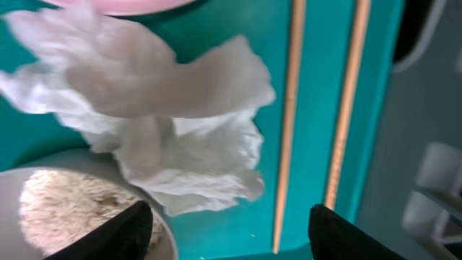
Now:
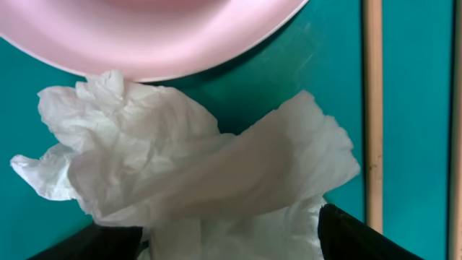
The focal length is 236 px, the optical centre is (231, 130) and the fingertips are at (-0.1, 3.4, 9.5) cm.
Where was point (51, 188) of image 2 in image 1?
[27, 103]
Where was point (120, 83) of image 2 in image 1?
[92, 14]
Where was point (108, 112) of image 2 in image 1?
[85, 38]
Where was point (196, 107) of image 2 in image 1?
[158, 40]
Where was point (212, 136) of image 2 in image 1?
[171, 64]
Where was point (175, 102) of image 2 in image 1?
[140, 34]
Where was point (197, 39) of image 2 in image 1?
out of view
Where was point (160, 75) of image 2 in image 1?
[123, 11]
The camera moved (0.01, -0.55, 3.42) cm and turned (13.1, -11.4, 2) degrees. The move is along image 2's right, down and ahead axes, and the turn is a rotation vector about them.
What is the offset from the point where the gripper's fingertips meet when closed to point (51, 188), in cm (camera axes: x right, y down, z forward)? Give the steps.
Match in image 1: (27, 103)
Lens distortion: small
Without the rotation = (27, 103) rotated by (-13.1, 11.4, -2) degrees = (98, 163)
Parallax in x = 98 - 51 = 47 px
Pixels from centre = 98 - 231 = -133 px
Depth = (focal length * move right - pixels from centre * move ahead) / parallax = (236 * 0.01 - (-133) * 3.42) / 47 = (2.36 - (-454.86)) / 47 = 457.22 / 47 = 9.7 cm
Right of the camera = (x - centre x) * depth / focal length = (51 - 231) * 9.7 / 236 = -7.4 cm
Down from the camera = (y - centre y) * depth / focal length = (188 - 130) * 9.7 / 236 = 2.4 cm
Offset = (right, down, depth) - fingertips = (-7.4, 2.4, 9.7) - (-0.1, 3.4, 9.5) = (-7.3, -1.0, 0.2) cm
If I closed now, would that point be between the fingertips? no
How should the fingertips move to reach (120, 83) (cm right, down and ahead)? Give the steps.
Match in image 1: (92, 14)
Lens distortion: small
Without the rotation = (92, 14) rotated by (-13.1, 11.4, -2) degrees = (154, 85)
Parallax in x = 154 - 120 = 34 px
Pixels from centre = 154 - 231 = -77 px
Depth = (focal length * move right - pixels from centre * move ahead) / parallax = (236 * 0.01 - (-77) * 3.42) / 34 = (2.36 - (-263.34)) / 34 = 265.7 / 34 = 7.8 cm
Right of the camera = (x - centre x) * depth / focal length = (120 - 231) * 7.8 / 236 = -3.7 cm
Down from the camera = (y - centre y) * depth / focal length = (83 - 130) * 7.8 / 236 = -1.6 cm
Offset = (right, down, depth) - fingertips = (-3.7, -1.6, 7.8) - (-0.1, 3.4, 9.5) = (-3.6, -5.0, -1.7) cm
If I closed now, would that point be between the fingertips? no
